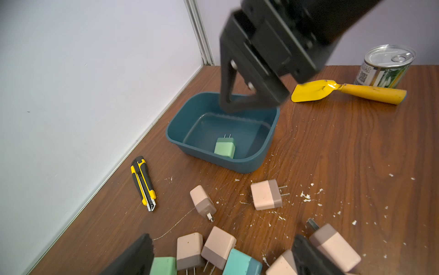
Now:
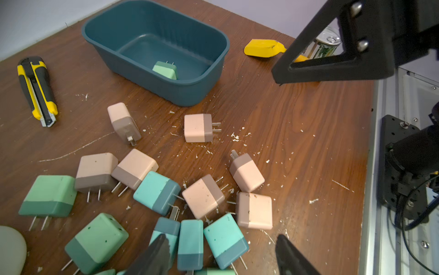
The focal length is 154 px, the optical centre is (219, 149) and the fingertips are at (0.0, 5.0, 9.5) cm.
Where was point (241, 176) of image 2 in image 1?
[328, 254]
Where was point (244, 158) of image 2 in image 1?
[327, 231]
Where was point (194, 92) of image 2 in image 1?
[255, 162]
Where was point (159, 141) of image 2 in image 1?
[231, 212]
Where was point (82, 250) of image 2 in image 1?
out of view
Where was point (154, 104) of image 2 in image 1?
[221, 174]
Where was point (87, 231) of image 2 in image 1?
out of view
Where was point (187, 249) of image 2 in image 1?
out of view
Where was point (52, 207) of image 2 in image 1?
out of view
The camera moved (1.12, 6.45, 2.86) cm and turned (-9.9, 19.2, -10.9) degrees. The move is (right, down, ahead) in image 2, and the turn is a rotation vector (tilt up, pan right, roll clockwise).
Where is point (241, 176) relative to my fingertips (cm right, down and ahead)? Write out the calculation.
In image 1: (328, 254)
Lens distortion: small, but non-square pixels can throw off triangulation
Estimated depth: about 21.1 cm
Right of the camera: about 3.0 cm
Down from the camera: about 3.5 cm
From the fingertips = (right, down, depth) - fingertips = (3.0, 3.5, 21.1) - (0.0, 5.0, 9.5) = (3.0, -1.5, 11.6) cm
If I closed now, would that point be between the fingertips? no
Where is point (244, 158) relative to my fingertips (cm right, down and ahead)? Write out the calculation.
In image 1: (327, 231)
Lens distortion: small, but non-square pixels can throw off triangulation
Estimated depth: about 21.7 cm
Right of the camera = (x - centre x) * depth / focal length = (244 - 219) * 21.7 / 154 = 3.5 cm
Down from the camera = (y - centre y) * depth / focal length = (158 - 149) * 21.7 / 154 = 1.3 cm
From the fingertips = (right, down, depth) - fingertips = (3.5, 1.3, 21.7) - (0.0, 5.0, 9.5) = (3.5, -3.7, 12.2) cm
If I closed now, would that point be between the fingertips? no
